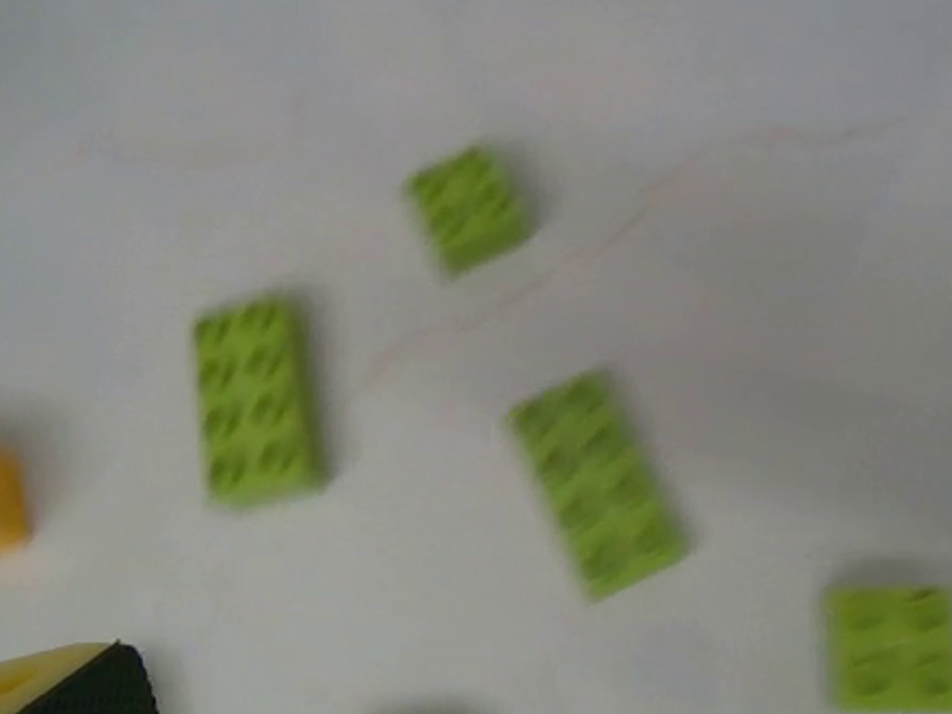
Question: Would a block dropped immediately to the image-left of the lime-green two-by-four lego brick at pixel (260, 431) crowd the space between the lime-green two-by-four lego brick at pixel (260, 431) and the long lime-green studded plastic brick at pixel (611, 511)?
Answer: No

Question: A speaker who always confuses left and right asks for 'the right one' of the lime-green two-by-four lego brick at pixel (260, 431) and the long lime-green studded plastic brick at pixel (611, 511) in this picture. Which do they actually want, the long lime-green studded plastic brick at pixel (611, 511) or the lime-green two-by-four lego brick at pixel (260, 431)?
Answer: The lime-green two-by-four lego brick

